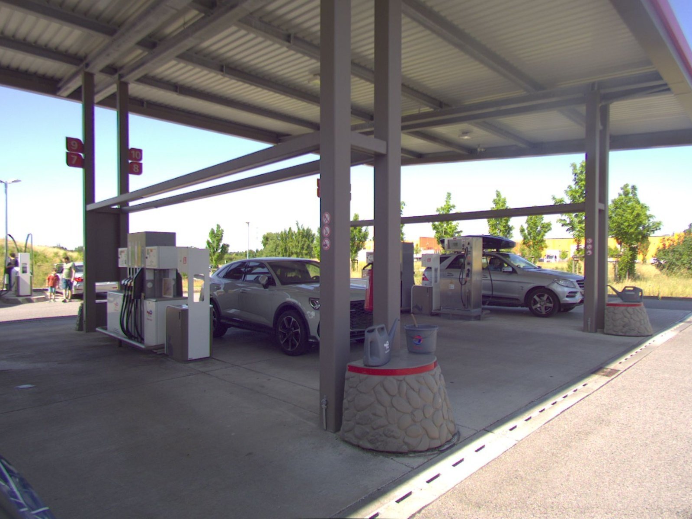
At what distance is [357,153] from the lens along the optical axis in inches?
153

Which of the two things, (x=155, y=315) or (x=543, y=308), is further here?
(x=543, y=308)

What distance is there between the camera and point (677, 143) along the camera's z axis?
1207 cm

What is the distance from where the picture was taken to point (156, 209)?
845 cm

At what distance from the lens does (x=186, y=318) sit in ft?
20.5

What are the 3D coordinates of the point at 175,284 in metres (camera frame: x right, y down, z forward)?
(-2.97, 0.42, 7.55)

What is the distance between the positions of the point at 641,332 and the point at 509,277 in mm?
3811

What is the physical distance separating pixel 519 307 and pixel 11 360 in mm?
11168

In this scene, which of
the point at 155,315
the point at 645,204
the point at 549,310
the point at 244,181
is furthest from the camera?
the point at 645,204

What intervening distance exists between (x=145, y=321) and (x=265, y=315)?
77.8 inches

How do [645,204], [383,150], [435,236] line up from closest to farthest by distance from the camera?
[383,150]
[645,204]
[435,236]

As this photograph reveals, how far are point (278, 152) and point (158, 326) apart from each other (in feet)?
13.5

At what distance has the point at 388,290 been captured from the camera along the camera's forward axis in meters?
4.08

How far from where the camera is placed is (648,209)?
26.7 meters

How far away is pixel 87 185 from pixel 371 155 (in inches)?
307

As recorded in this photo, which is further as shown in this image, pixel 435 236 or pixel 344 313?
pixel 435 236

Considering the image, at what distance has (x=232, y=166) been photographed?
4.76 meters

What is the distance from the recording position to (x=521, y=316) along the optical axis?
451 inches

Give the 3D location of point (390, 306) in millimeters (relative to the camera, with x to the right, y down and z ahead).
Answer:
(418, 427, 4054)

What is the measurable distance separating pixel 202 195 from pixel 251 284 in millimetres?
1746

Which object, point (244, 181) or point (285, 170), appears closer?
point (285, 170)

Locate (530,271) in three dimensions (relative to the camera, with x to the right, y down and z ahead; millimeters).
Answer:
(4857, 305, 11318)

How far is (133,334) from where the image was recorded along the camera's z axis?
25.3ft
